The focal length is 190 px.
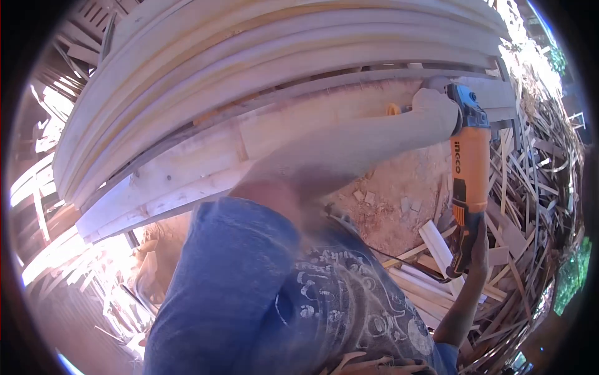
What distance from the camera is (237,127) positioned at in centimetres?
36.1

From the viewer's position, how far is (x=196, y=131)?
427 mm

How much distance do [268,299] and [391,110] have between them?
0.978 ft

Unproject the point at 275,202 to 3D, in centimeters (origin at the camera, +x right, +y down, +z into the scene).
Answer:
(-2.6, 0.8, 16.9)

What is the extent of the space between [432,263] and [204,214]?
5.700 feet

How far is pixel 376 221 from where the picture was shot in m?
1.380

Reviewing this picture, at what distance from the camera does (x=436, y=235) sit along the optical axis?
126.4cm

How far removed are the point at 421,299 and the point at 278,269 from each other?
1804 millimetres

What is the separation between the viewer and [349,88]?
0.341 metres

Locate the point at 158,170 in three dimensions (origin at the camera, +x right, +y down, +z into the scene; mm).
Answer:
(-366, -56, 374)

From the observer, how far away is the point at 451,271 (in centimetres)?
34.3

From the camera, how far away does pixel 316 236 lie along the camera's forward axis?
0.334 meters

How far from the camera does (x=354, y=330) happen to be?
144 mm

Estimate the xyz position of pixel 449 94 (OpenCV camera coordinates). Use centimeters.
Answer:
(29.5, -20.1, 26.9)

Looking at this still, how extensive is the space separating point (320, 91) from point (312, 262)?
313 millimetres

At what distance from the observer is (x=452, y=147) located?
29.9 centimetres
